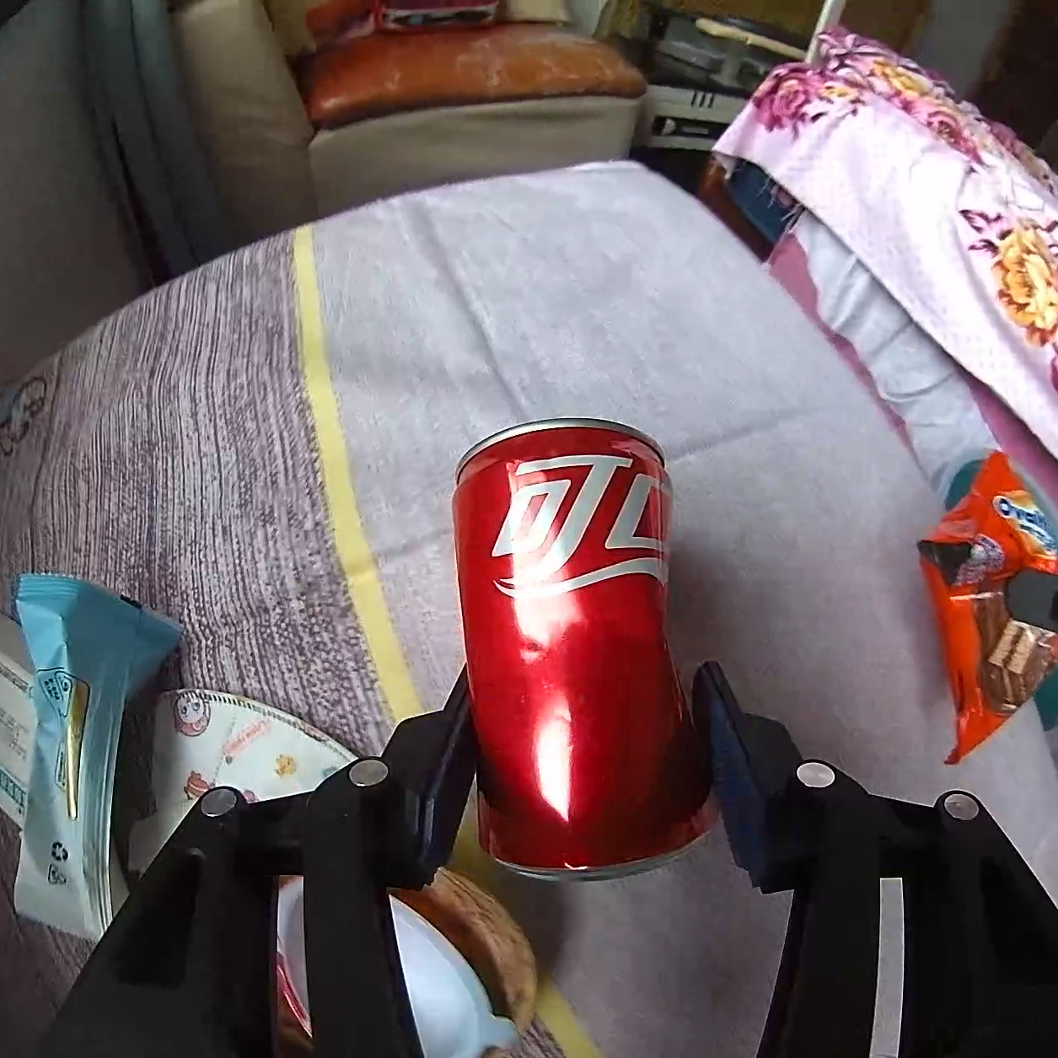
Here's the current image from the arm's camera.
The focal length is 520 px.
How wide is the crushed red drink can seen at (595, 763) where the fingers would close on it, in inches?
Close to 1.6 inches.
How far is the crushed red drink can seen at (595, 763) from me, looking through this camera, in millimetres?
Looks like 90 millimetres.
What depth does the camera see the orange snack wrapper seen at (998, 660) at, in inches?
5.3 inches.
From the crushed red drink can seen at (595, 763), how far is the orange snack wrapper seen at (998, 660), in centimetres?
It's about 14.6 centimetres.
